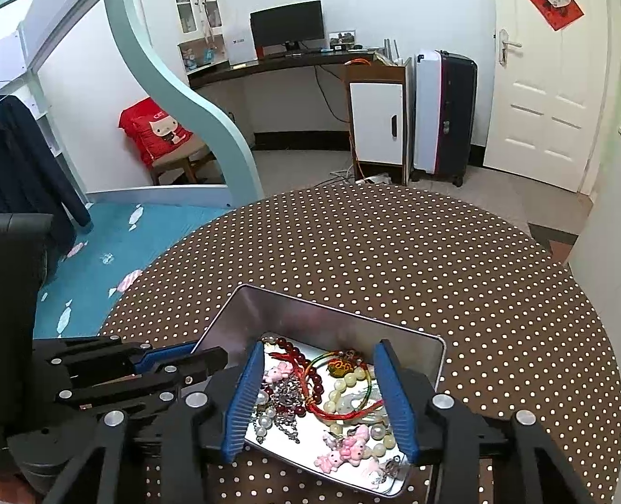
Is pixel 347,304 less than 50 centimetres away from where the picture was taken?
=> Yes
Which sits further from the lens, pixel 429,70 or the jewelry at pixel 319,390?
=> pixel 429,70
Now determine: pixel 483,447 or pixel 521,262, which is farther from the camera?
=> pixel 521,262
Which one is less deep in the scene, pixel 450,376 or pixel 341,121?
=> pixel 450,376
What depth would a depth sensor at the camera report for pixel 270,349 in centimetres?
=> 23.3
